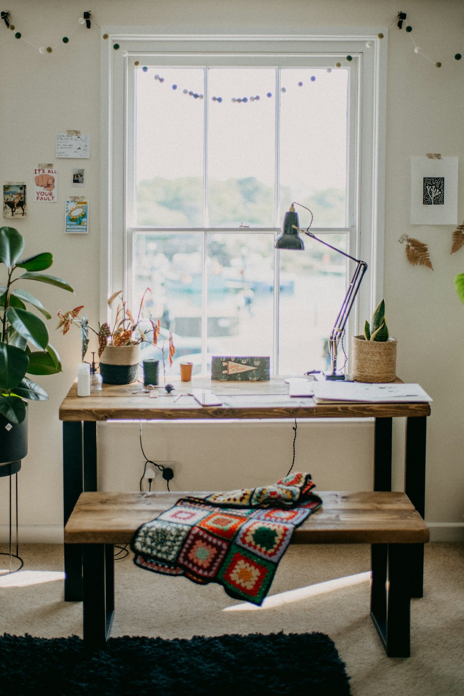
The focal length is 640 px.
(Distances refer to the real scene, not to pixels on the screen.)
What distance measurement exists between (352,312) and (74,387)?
1.39 meters

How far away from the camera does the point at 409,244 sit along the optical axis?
10.0 ft

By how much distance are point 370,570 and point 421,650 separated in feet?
1.87

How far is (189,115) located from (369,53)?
2.97 feet

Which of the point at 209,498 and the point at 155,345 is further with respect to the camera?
the point at 155,345

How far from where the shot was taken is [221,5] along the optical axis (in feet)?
9.68

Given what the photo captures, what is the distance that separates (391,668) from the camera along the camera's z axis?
2.20 m

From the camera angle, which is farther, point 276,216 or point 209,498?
point 276,216

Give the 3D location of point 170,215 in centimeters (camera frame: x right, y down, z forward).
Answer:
(-30, -65, 316)

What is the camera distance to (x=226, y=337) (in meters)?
3.23

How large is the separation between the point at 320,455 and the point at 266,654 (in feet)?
3.69

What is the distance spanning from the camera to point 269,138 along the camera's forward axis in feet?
10.3

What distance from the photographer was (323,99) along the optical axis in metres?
3.12

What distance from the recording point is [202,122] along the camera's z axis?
10.3 feet

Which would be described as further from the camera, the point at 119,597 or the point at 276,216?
the point at 276,216

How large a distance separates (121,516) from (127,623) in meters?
0.55

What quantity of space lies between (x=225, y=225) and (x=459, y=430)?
154cm

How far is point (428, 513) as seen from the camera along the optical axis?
321 cm

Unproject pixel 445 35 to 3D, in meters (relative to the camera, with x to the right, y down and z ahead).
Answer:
(1.00, -1.46, 2.99)

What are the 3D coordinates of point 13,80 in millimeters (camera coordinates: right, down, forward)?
(-1012, -1242, 2971)

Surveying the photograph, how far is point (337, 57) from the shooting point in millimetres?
3074
